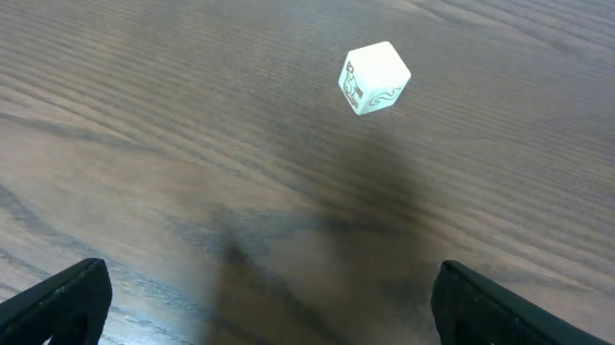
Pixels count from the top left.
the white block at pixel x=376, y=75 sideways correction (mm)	right: 64
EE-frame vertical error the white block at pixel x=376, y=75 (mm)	up: 22
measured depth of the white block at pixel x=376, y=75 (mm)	208
